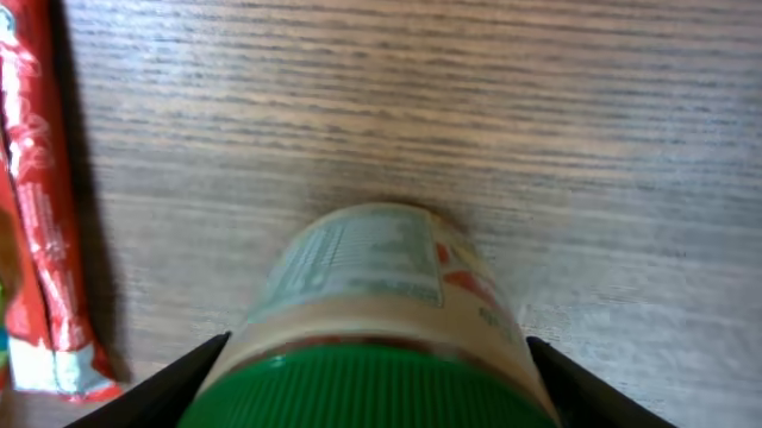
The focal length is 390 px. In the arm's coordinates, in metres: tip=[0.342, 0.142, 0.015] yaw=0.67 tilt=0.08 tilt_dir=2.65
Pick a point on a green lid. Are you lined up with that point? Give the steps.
Green lid: pixel (369, 390)
Spot straight below the gripper: (380, 292)
Gap right in the picture ~ 0.001 m
Gap up in the picture ~ 0.025 m, after correcting for the viewing angle (in raw pixels, the point is below the landing spot)
Picture right, in the arm's axes = (cos(yaw), sin(yaw)) = (cos(0.67), sin(0.67)) = (0.784, 0.621)
Picture up, in the arm's axes = (-sin(yaw), cos(yaw)) = (-0.621, 0.784)
Move = gap right * picture right + gap up * picture up = 0.001 * (0.784, 0.621) + 0.025 * (-0.621, 0.784) = (-0.015, 0.020) m
Target = tip + move = (0.342, 0.142) + (-0.015, 0.020) = (0.327, 0.162) m
Distance to move = sqrt((-0.015)**2 + 0.020**2) = 0.025 m
Lined up (within 0.02 m)? 0.025 >= 0.02, so no
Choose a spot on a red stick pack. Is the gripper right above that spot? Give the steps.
Red stick pack: pixel (43, 203)
Spot straight below the gripper: (380, 292)
Gap right in the picture ~ -0.093 m
Gap up in the picture ~ 0.030 m
Picture right, in the arm's axes = (cos(yaw), sin(yaw)) = (cos(0.67), sin(0.67)) = (0.784, 0.621)
Picture up, in the arm's axes = (-sin(yaw), cos(yaw)) = (-0.621, 0.784)
Move = gap right * picture right + gap up * picture up = -0.093 * (0.784, 0.621) + 0.030 * (-0.621, 0.784) = (-0.092, -0.034) m
Target = tip + move = (0.342, 0.142) + (-0.092, -0.034) = (0.250, 0.108) m
Distance to move = sqrt((-0.092)**2 + (-0.034)**2) = 0.098 m
Lined up (within 0.02 m)? 0.098 >= 0.02, so no
